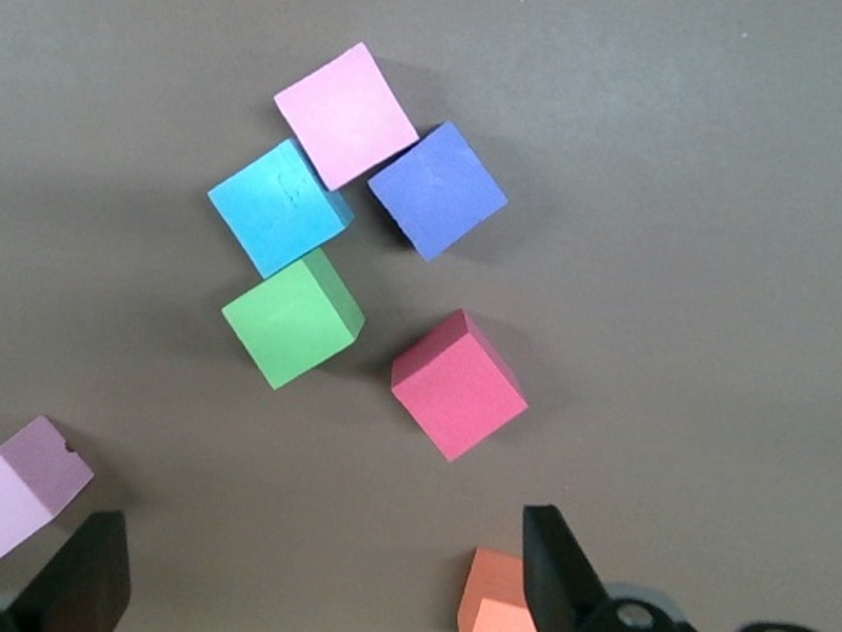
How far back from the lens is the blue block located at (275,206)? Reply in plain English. Relative to the camera, the blue block located at (275,206) sits at a depth of 39.6 centimetres.
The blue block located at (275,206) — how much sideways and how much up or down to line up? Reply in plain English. In the wrist camera view, aligning the jaws with the blue block located at (275,206) takes a move of 4.3 centimetres left and 7.0 centimetres up.
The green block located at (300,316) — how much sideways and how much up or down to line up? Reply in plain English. To line the gripper up with the green block located at (300,316), it should move 2.9 centimetres left and 0.5 centimetres up.
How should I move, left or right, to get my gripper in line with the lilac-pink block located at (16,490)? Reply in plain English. To bring the tool in line with the lilac-pink block located at (16,490), nudge it left.
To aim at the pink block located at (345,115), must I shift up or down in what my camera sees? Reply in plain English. Seen from the hand camera, aiming at the pink block located at (345,115) calls for a shift up.
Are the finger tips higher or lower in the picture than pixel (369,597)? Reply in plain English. In the picture, the finger tips appear higher than pixel (369,597).
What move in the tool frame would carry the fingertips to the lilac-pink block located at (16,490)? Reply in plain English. The fingertips will meet the lilac-pink block located at (16,490) after a gripper-frame move of 22.1 centimetres left, 11.6 centimetres down and 26.8 centimetres forward.
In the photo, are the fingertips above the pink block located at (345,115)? No.
